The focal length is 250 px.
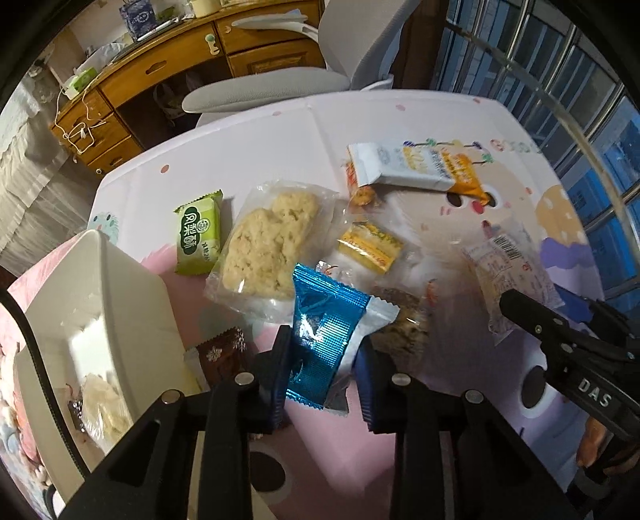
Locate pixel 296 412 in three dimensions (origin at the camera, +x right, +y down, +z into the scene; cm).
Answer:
(-1.6, 10.1, 15.6)

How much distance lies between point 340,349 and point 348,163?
163 mm

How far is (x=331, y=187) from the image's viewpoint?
20.9cm

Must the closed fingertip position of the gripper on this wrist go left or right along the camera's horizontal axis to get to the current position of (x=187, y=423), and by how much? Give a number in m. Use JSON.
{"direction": "left", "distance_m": 0.042}

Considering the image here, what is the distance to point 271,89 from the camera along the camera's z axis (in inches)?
9.95

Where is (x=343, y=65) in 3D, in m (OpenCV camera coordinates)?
(0.055, -0.449, 0.395)

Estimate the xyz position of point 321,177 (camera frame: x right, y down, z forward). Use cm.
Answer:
(0.2, -8.5, 21.3)

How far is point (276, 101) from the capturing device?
0.260 m

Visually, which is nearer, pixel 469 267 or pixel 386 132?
pixel 469 267

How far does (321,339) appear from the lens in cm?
10.8

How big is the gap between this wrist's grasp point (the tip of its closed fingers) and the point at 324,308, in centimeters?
2.8

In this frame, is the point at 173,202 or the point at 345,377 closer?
the point at 345,377

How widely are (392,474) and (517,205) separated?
0.282 m

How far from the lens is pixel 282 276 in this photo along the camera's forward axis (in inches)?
6.33

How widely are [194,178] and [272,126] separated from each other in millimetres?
104

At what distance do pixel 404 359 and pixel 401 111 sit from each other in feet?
0.886

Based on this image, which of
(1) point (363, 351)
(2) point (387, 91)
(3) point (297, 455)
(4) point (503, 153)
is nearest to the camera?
(1) point (363, 351)

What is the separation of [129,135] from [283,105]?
3.164 feet

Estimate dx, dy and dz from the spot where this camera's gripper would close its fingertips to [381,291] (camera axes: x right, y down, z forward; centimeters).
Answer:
(3.9, -2.2, 2.0)

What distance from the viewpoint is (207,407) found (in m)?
0.067

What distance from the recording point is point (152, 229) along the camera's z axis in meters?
0.213

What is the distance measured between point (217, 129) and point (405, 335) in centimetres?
30.0

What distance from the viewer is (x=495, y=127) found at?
0.233 meters

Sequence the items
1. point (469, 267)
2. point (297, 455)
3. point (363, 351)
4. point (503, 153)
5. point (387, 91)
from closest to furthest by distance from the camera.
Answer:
point (363, 351) < point (297, 455) < point (469, 267) < point (503, 153) < point (387, 91)

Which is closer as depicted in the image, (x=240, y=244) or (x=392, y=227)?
(x=240, y=244)

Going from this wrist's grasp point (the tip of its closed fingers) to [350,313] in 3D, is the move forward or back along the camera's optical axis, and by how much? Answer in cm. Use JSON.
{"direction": "back", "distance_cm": 2.3}

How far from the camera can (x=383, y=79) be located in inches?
13.67
